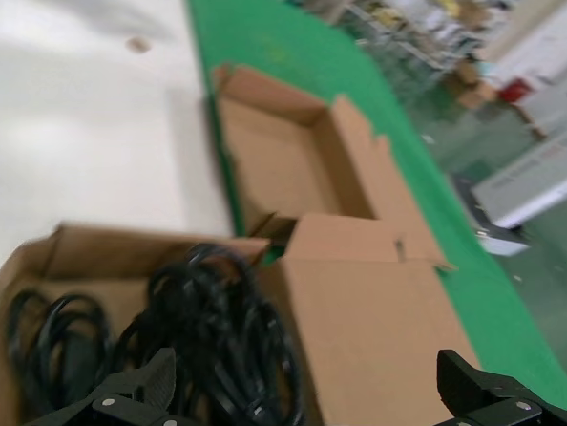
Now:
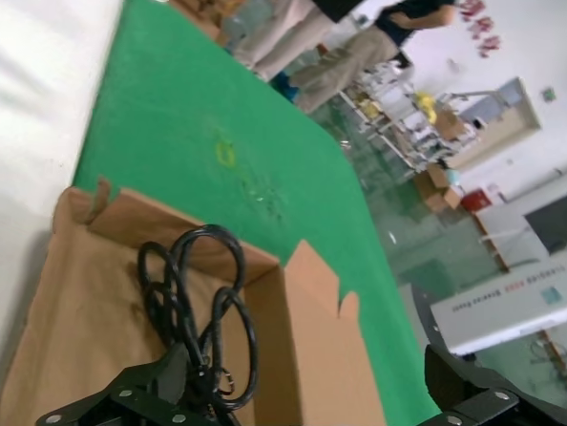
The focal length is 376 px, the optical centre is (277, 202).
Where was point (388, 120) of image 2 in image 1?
[406, 25]
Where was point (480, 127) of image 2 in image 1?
[507, 8]
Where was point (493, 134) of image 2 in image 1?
[526, 12]
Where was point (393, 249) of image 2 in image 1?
[435, 151]
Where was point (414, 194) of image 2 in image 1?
[446, 95]
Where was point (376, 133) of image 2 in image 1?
[395, 41]
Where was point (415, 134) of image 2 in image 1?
[438, 33]
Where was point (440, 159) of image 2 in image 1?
[468, 53]
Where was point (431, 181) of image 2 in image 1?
[461, 78]
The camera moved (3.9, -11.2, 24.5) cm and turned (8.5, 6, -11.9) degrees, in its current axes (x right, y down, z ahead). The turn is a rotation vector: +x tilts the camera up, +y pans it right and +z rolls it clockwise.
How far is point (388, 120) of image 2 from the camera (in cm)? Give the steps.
In image 1: (406, 25)
Lens distortion: small
With the camera's turn undone = (406, 25) rotated by (-8.5, -6, 11.9) degrees = (383, 117)
Parallax in x = 383 - 388 = -5 px, too small to triangulate
Estimated depth ≈ 453.3 cm
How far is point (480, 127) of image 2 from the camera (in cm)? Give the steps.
In image 1: (507, 8)
Lens distortion: small
With the camera's turn undone = (507, 8) rotated by (-8.5, -6, 11.9) degrees = (471, 124)
Parallax in x = 471 - 480 = -9 px, too small to triangulate
Estimated depth ≈ 506.1 cm
